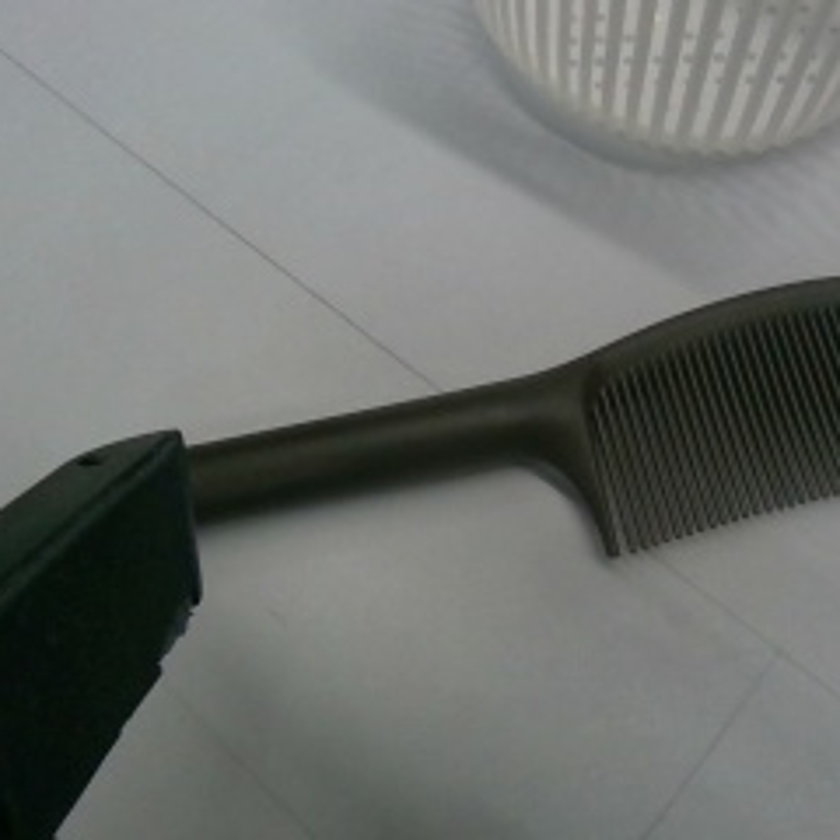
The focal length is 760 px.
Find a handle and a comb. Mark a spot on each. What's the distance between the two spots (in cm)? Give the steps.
Handle: at (463, 428), depth: about 17.0 cm
Comb: at (820, 390), depth: about 17.5 cm
Gap across the image: about 8.2 cm
Depth gap = 17.5 - 17.0 = 0.5 cm
Total distance = sqrt(gap across the image^2 + depth gap^2) = sqrt(8.2^2 + 0.5^2) = 8.2 cm
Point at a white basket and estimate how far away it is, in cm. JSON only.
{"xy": [680, 78], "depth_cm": 17.2}
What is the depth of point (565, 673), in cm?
16.5
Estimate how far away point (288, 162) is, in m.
0.21
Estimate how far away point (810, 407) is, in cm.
17.4
